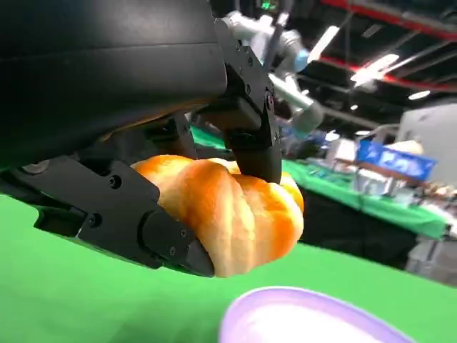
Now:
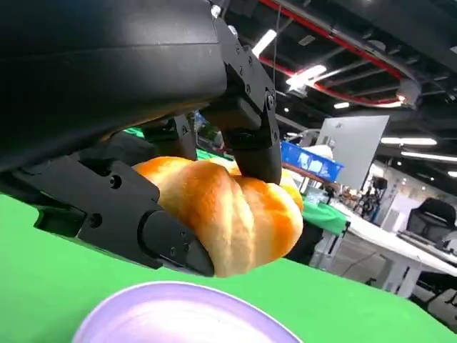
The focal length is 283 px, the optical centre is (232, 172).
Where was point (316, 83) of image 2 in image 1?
[386, 75]
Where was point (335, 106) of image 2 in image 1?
[411, 96]
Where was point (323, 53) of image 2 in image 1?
[392, 42]
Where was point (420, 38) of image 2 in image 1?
out of view
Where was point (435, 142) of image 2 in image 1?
out of view
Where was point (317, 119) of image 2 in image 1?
[390, 114]
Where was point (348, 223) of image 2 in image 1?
[448, 226]
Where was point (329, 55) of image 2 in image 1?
[400, 42]
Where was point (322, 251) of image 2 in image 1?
[418, 257]
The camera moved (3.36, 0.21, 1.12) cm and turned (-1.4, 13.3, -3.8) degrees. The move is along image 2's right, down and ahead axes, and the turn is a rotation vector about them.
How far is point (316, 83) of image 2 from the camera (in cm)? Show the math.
In image 1: (386, 75)
Lens distortion: small
Without the rotation = (386, 75) rotated by (1.4, -13.3, 3.8) degrees = (316, 84)
Parallax in y = 84 - 83 = 1 px, too small to triangulate
Depth by eye: about 621.4 cm
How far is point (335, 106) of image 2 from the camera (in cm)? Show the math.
In image 1: (411, 96)
Lens distortion: small
Without the rotation = (411, 96) rotated by (1.4, -13.3, 3.8) degrees = (334, 106)
Parallax in x = 334 - 335 = -1 px, too small to triangulate
Depth by eye: about 660.4 cm
